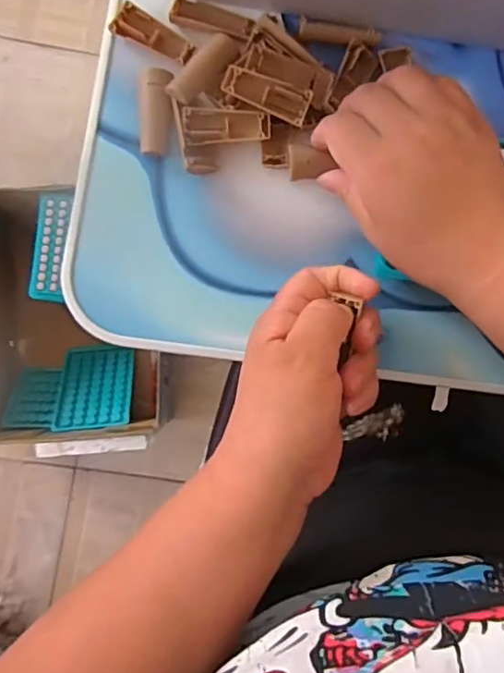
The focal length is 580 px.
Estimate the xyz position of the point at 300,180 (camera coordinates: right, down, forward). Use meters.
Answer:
(0.030, -0.094, 0.335)

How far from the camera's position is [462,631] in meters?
0.219

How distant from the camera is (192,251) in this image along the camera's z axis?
0.344 meters

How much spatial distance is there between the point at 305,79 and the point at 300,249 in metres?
0.101

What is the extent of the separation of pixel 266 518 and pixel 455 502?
214 mm

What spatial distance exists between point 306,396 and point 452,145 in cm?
13.9

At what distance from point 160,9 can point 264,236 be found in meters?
0.152

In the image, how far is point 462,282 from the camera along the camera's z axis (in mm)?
274

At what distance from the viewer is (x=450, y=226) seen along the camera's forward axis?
26.7 centimetres

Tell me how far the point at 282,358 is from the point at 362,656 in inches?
4.76

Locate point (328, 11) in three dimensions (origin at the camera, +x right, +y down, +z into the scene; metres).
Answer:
(0.048, -0.200, 0.337)

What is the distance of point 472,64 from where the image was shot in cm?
34.5

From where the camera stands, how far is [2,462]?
2.947 feet

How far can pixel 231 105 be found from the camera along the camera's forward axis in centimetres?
33.4

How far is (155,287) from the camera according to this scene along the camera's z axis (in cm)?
34.9

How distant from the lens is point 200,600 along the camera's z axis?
0.263 m

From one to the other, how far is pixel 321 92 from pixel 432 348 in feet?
0.547

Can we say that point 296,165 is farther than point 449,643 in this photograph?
Yes

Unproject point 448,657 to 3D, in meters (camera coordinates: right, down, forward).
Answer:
(0.072, 0.115, 0.210)
